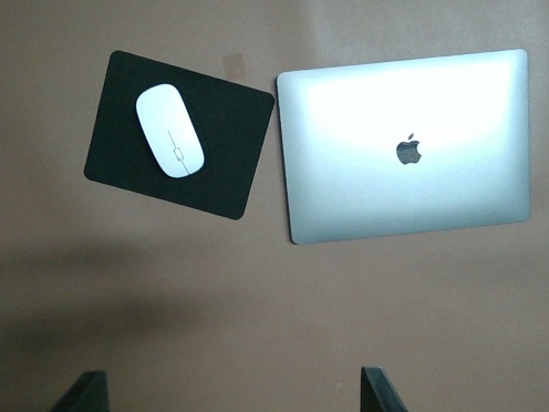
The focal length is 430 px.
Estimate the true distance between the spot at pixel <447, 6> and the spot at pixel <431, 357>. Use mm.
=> 445
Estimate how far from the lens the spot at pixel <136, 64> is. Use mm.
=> 519
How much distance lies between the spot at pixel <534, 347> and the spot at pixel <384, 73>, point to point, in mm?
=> 413
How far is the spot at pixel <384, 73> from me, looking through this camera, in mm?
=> 522
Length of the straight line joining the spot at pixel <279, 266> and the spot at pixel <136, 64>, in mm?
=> 306
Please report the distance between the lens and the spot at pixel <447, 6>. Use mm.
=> 520
